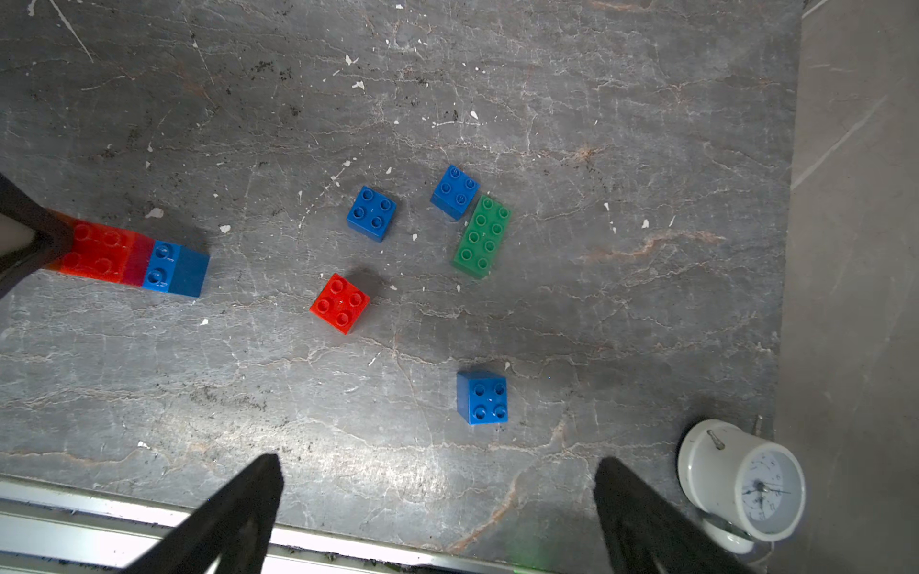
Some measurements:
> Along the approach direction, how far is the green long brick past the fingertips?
8.6 in.
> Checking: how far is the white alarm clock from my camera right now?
10.5 in.
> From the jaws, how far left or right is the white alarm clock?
9.7 in to the right.
